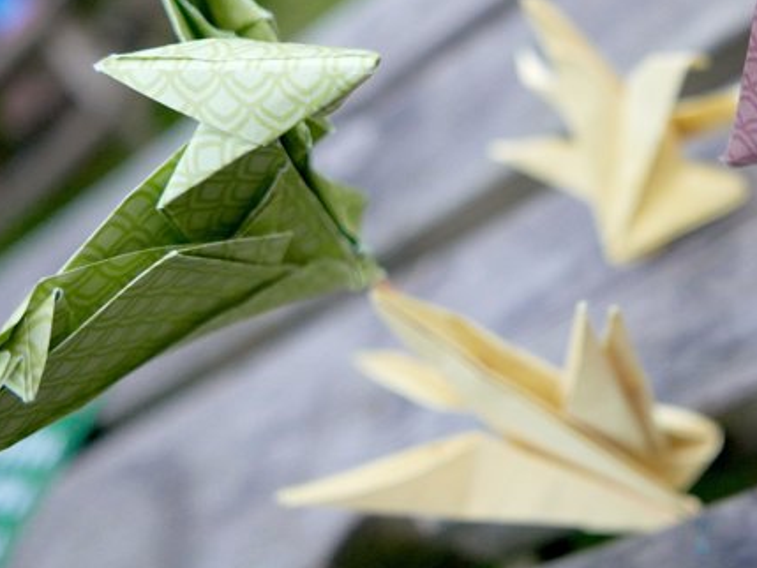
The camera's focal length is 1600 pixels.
How long is the yellow paper wing at 491,489 at its longest point (m)? Leave out the unit. 0.077
